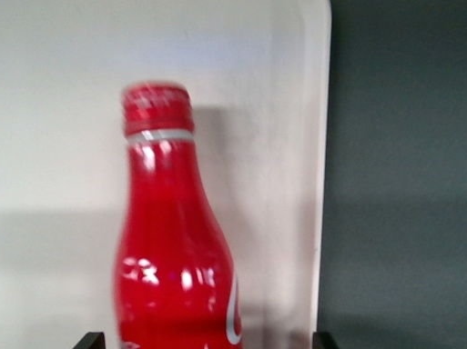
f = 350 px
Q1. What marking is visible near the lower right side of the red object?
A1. A pale, curved marking is partly visible there.

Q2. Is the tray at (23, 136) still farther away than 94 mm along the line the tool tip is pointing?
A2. No.

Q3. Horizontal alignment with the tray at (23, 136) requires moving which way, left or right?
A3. left

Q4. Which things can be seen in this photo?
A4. A red bottle with a cap, a white tray, a dark grey surface and dark gripper tips at the bottom edge are in view.

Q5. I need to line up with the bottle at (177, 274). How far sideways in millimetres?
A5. 9 left

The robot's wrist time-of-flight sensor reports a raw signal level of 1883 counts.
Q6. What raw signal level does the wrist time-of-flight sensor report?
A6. 1883 counts.

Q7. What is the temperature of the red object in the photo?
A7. The photo cannot show that.

